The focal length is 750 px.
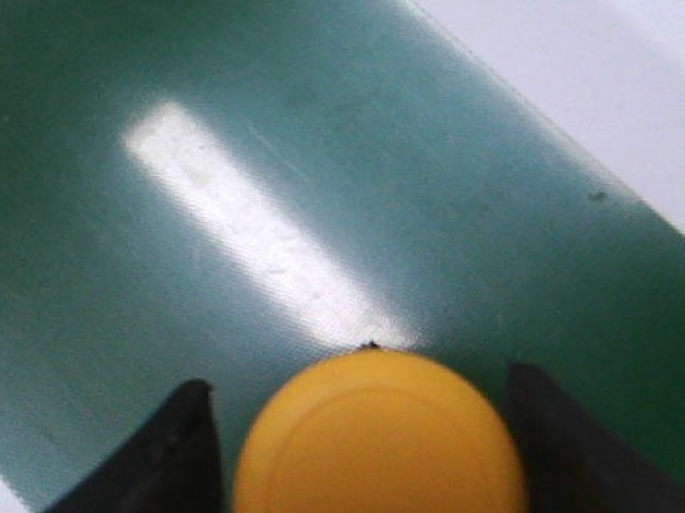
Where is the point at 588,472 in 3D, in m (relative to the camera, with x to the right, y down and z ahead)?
(0.027, 0.024, 0.083)

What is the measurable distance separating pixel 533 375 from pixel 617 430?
67mm

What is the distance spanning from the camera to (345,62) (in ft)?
0.60

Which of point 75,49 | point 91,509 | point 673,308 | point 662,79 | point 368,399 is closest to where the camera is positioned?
point 91,509

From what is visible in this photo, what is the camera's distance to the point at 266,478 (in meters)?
0.11

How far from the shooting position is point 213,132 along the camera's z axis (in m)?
0.18

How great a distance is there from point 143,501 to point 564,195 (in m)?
0.13

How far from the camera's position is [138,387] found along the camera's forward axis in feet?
0.57

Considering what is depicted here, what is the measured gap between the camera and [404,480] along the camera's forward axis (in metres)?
0.11

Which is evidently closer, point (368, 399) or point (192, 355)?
point (368, 399)

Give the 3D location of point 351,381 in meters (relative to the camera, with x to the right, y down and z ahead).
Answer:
(0.001, 0.018, 0.110)

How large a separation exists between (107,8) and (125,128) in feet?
0.11

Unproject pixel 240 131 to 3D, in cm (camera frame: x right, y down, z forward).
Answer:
(-2.5, -3.1, 18.3)

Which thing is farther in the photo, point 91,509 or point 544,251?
point 544,251

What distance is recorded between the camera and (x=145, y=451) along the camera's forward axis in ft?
0.30

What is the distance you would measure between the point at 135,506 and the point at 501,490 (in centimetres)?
5.1

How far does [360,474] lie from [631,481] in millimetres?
38

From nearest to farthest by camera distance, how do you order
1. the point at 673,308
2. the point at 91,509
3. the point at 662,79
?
the point at 91,509, the point at 673,308, the point at 662,79

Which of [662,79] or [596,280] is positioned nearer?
[596,280]

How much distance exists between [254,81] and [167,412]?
106 mm

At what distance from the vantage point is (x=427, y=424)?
0.351 ft

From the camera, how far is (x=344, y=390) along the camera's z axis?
109mm

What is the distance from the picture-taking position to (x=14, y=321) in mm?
178
